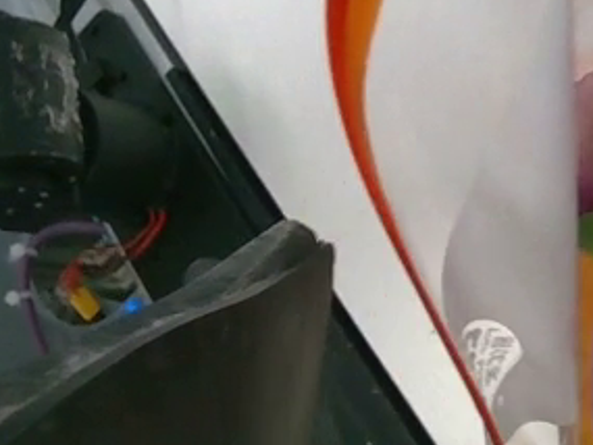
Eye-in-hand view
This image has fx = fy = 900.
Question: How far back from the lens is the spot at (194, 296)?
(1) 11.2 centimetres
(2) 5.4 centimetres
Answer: (1) 11.2 centimetres

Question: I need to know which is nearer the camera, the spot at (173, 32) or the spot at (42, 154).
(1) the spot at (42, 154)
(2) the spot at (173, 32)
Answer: (1) the spot at (42, 154)

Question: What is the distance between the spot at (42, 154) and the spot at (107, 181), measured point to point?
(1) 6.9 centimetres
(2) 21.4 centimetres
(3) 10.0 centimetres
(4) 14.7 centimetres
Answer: (1) 6.9 centimetres

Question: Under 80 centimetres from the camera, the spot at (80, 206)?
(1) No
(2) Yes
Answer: (2) Yes

